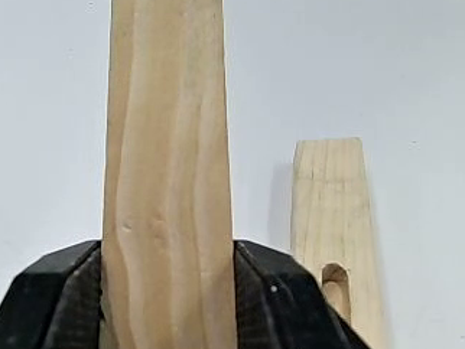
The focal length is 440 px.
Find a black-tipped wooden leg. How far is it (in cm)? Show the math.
Location: (166, 153)
Endpoints: (106, 153), (228, 153)
Apparent size = 228 - 106 = 122 px
Physical size: about 2.8 cm
Depth = focal length * physical size / apparent size = 440 * 2.8 / 122 = 10.1 cm
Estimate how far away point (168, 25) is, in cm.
10.5
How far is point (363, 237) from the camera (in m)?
0.219
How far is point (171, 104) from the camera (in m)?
0.101
